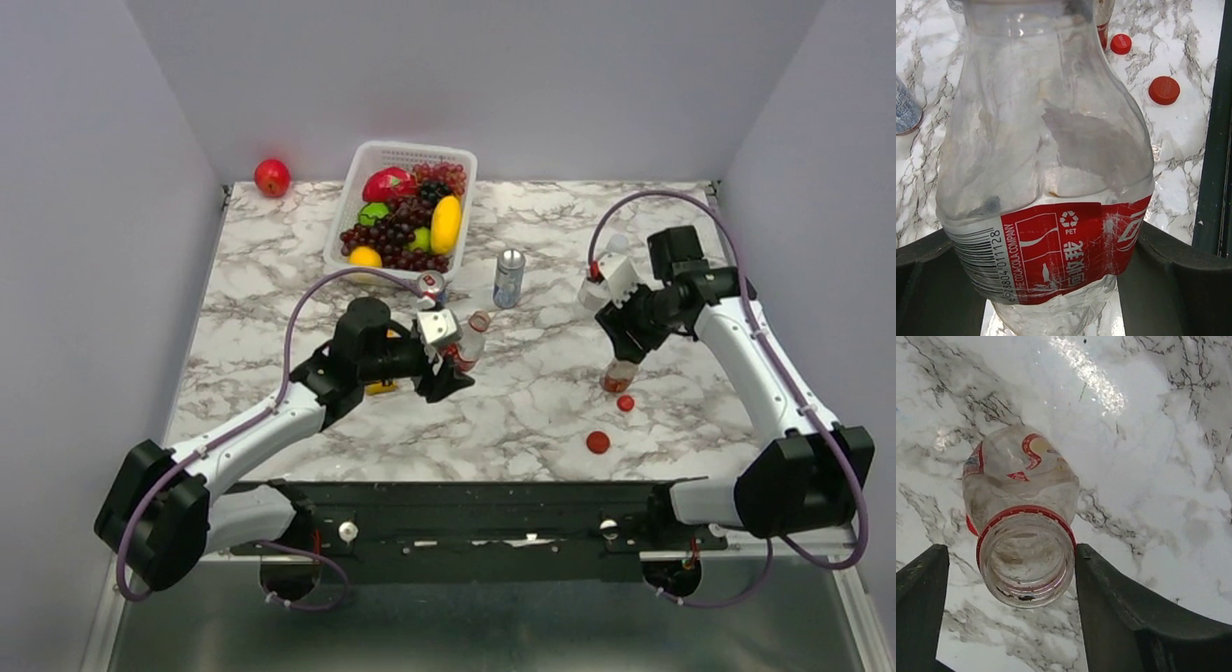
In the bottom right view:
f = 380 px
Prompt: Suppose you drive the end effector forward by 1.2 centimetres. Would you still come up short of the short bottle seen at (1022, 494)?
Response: yep

